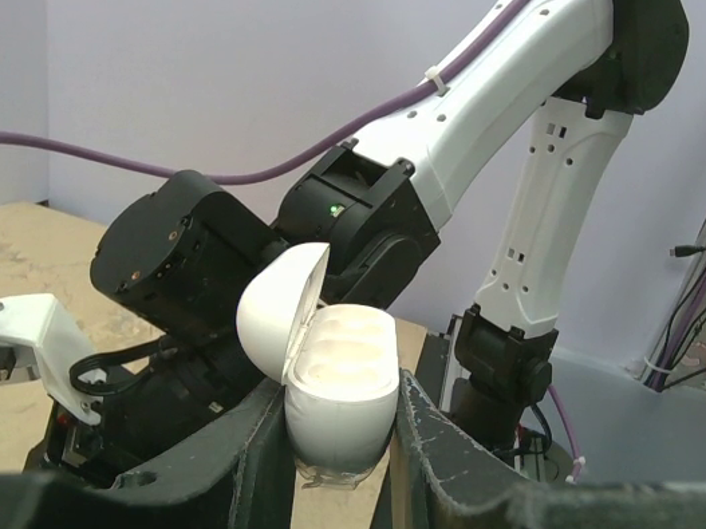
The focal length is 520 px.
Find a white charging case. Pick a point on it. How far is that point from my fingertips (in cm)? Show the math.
Where the fingertips would meet: at (344, 379), depth ≈ 14.8 cm
White charging case: at (332, 355), depth ≈ 11.3 cm
Forward = object depth - fingertip depth = 11.3 - 14.8 = -3.5 cm
Right of the fingertips ≈ -0.1 cm
Down from the fingertips ≈ -1.1 cm
Straight-line distance = sqrt(forward^2 + right^2 + down^2) = sqrt((-3.5)^2 + (-0.1)^2 + (-1.1)^2) = 3.7 cm
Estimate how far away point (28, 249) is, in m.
0.71
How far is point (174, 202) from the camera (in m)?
0.22
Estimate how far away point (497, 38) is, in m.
0.31
